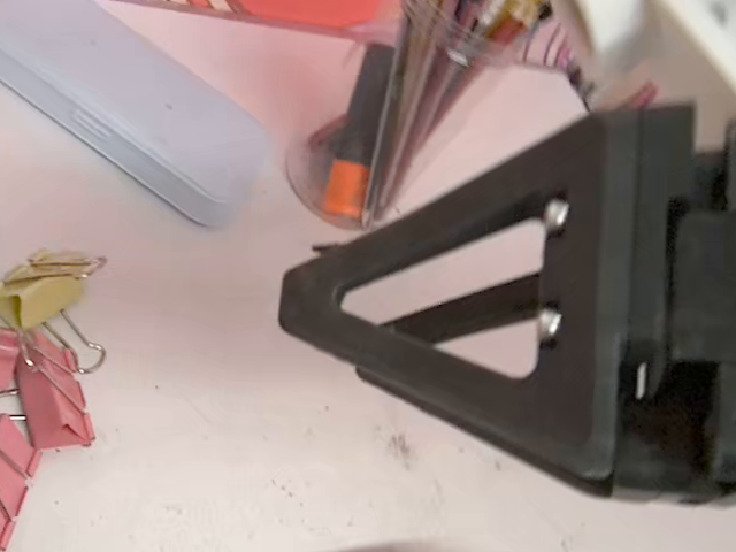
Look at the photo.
As seen in the photo, which lies farther from the camera: the spot at pixel 136,381 or the spot at pixel 192,282? spot at pixel 192,282
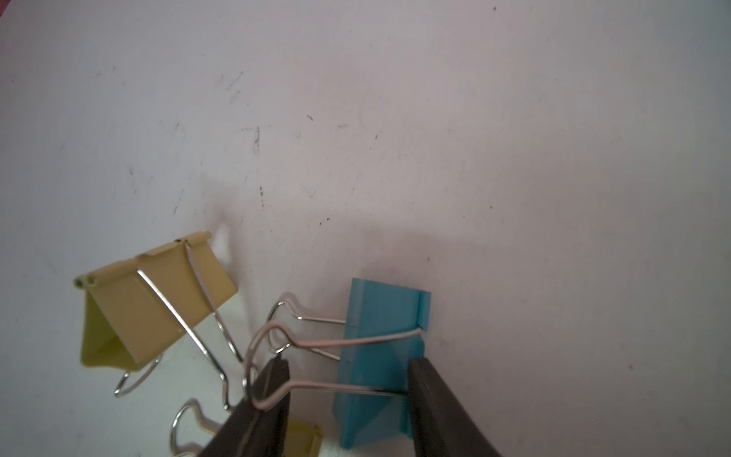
As seen in the photo, which lies farther from the camera: the spot at pixel 331,95 or the spot at pixel 579,405? spot at pixel 331,95
